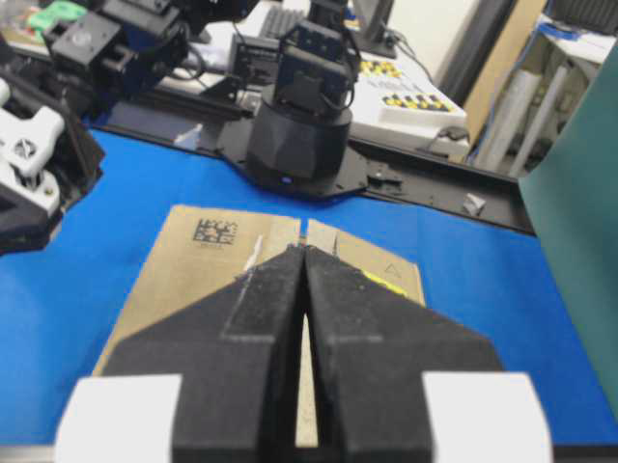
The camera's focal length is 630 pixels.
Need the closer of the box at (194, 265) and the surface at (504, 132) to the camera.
The box at (194, 265), it seems.
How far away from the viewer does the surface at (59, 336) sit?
About 50.6 centimetres.
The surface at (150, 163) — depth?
Around 77.8 centimetres.
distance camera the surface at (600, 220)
I'd estimate 72.5 centimetres.
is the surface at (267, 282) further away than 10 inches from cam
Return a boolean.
false
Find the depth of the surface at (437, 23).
It's roughly 292.0 centimetres from the lens.
